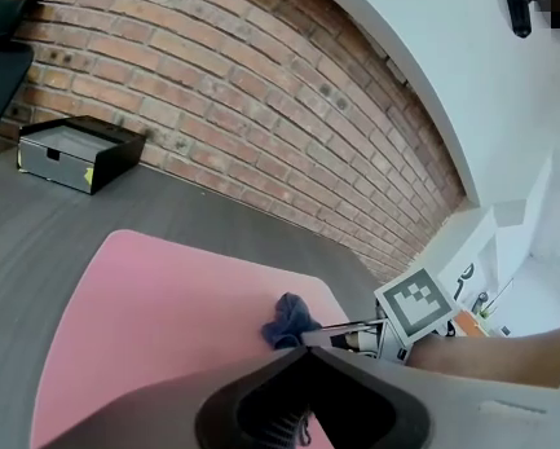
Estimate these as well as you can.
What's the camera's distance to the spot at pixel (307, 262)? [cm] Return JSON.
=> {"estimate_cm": 52}
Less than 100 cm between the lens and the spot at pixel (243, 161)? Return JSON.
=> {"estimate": true}
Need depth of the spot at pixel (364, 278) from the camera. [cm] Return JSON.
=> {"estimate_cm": 65}
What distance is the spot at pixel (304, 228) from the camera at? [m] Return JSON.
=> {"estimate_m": 0.79}
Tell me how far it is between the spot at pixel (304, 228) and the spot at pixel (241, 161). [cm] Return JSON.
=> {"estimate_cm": 36}
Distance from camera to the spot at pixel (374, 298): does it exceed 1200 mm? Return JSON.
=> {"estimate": false}
